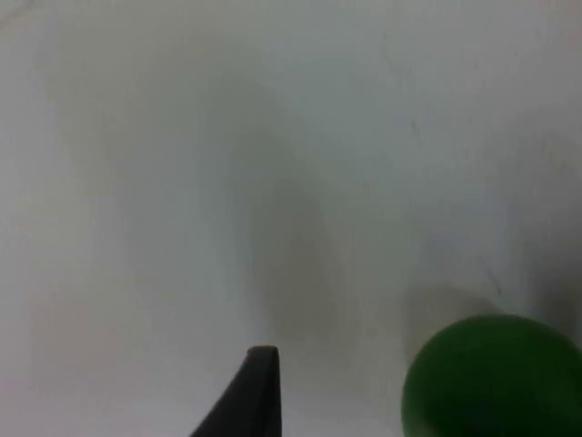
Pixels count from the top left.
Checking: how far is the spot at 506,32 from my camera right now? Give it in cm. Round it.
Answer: About 14 cm.
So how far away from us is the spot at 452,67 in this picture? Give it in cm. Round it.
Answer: About 14 cm.
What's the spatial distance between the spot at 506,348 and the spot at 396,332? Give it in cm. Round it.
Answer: About 4 cm.
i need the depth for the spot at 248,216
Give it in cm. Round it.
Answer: About 14 cm.
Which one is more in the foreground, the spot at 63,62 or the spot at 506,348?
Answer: The spot at 506,348.
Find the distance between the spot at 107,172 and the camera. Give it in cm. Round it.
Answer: About 14 cm.
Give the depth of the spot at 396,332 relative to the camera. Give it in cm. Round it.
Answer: About 14 cm.
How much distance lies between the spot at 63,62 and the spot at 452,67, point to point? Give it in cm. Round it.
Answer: About 10 cm.
